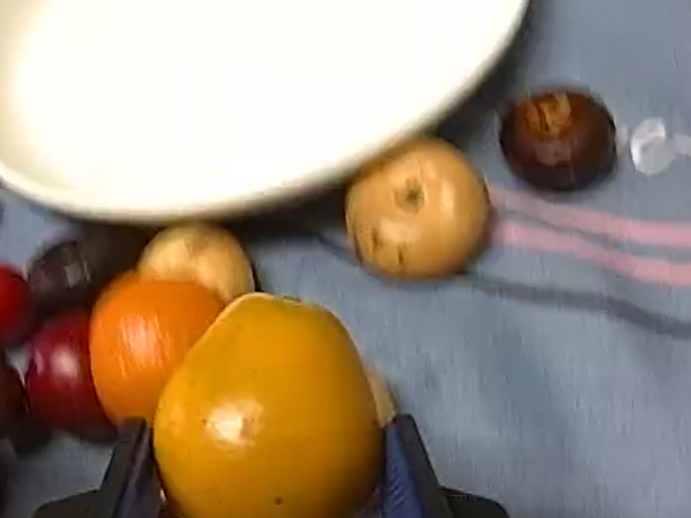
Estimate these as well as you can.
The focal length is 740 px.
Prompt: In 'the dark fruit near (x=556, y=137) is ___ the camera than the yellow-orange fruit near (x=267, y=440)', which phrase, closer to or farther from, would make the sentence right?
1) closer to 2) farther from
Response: 2

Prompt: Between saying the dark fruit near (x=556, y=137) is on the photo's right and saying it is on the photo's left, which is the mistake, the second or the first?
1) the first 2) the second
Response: 2

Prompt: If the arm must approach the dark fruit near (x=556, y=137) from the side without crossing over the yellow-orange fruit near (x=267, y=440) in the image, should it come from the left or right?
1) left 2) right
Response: 2

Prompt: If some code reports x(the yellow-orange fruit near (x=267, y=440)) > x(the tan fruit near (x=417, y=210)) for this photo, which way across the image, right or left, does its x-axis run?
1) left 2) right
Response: 1

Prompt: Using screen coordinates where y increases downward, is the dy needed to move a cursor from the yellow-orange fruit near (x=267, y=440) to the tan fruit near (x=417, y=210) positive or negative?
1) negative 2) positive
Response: 1

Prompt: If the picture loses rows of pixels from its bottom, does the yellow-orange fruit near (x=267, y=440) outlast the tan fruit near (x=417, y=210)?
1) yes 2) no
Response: 2

